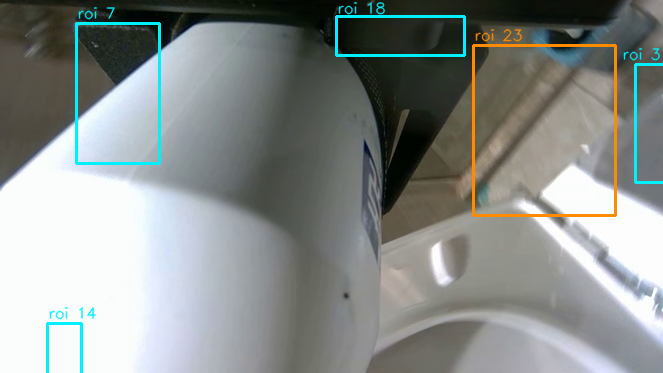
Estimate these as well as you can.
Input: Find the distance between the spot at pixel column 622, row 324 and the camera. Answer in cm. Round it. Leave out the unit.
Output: 24
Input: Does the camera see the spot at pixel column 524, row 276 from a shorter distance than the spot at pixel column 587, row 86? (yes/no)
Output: Yes
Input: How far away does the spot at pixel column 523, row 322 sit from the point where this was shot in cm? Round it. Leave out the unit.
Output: 24
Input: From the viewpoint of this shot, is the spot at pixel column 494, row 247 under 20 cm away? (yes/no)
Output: No
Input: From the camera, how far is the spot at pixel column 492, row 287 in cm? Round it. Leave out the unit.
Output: 25
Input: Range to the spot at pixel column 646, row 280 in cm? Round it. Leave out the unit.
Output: 28
